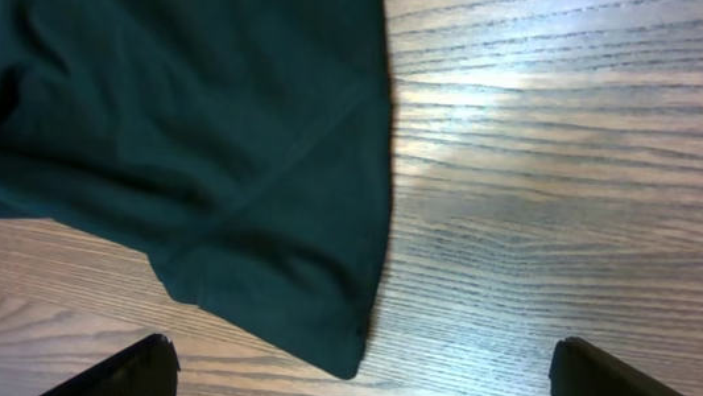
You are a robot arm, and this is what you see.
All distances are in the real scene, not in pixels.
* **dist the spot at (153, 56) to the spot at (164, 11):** 0.9 inches.
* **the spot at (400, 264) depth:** 8.6 inches.
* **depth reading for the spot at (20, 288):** 13.6 inches.
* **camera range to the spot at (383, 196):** 8.2 inches.
